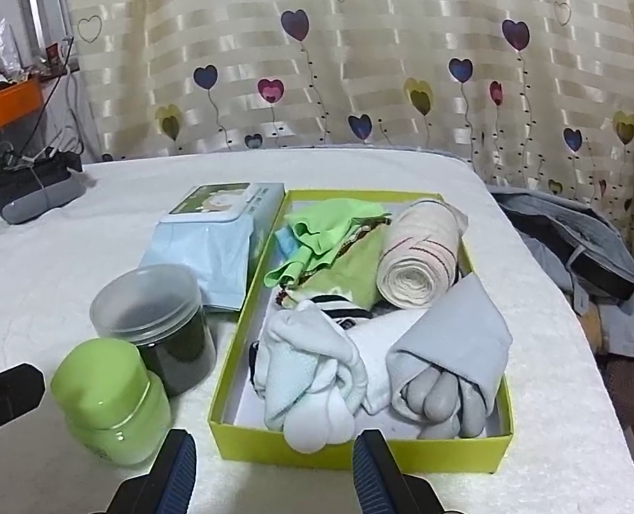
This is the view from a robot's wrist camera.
> Need depth of point (156, 298) from the camera.
24.1 centimetres
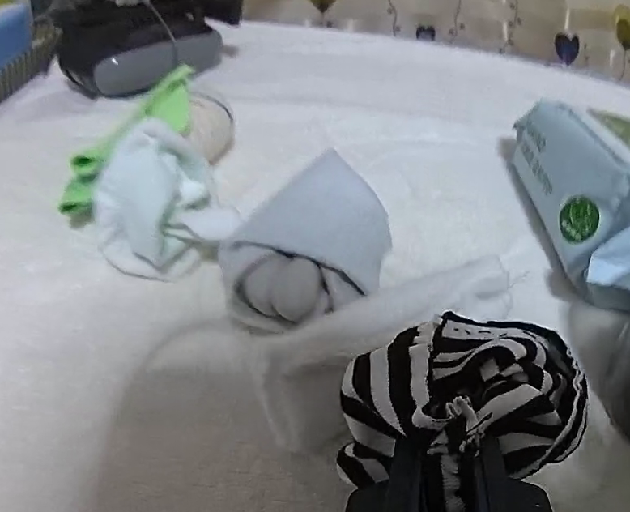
> Need depth of point (255, 134) from the camera.
32.8 centimetres
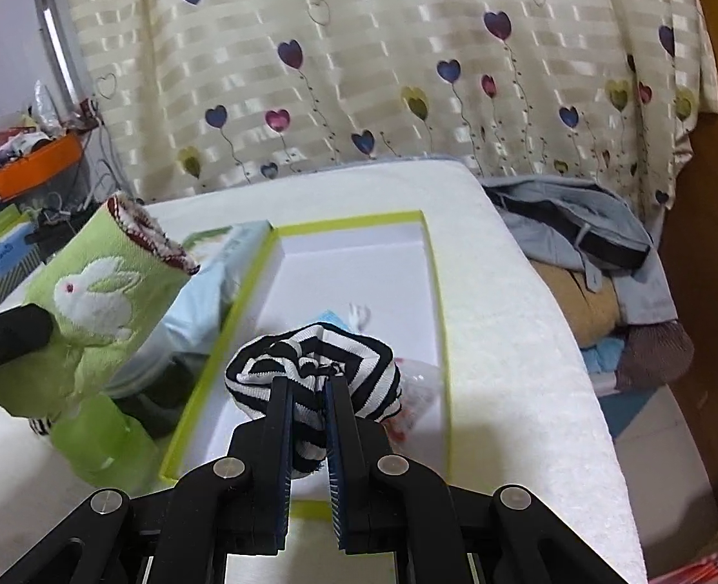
> Need depth of point (302, 246) from the camera.
40.1 centimetres
